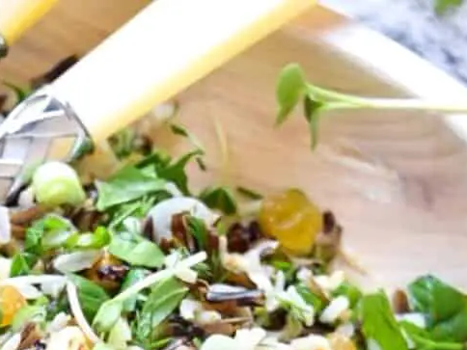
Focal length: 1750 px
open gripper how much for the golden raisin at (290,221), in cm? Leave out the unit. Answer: 1.2
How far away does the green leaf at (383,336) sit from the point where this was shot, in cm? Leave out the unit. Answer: 37.8
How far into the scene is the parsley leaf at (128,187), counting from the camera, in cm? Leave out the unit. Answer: 37.9
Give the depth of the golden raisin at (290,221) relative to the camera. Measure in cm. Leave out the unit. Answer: 39.4
